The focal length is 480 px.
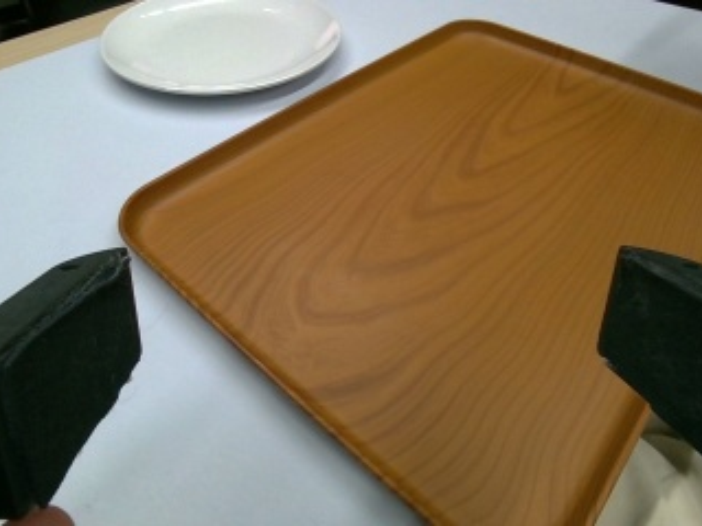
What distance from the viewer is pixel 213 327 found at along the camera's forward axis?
0.227 meters

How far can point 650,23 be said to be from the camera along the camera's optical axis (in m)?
0.473

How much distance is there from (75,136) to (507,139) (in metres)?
0.301

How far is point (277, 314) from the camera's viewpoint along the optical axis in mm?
231

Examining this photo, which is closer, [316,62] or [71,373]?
[71,373]

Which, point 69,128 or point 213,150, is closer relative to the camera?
point 213,150

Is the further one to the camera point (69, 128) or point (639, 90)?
point (639, 90)

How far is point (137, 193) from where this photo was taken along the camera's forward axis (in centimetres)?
27.0

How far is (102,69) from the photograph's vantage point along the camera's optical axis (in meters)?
0.387

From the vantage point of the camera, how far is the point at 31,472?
0.061m

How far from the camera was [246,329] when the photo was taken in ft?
0.736

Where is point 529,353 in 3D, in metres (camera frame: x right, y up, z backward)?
(0.083, -0.042, -0.222)

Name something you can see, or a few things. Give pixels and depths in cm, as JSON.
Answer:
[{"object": "tray", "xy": [442, 253], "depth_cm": 26.0}, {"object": "plate", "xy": [222, 40], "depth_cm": 41.9}]

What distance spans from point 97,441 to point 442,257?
18.3 cm

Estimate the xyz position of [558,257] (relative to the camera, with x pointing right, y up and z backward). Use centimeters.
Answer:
(11.3, 0.3, -26.2)

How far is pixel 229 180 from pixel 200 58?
0.167 meters

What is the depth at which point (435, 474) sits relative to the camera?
0.185 m

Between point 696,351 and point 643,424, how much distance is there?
148 mm
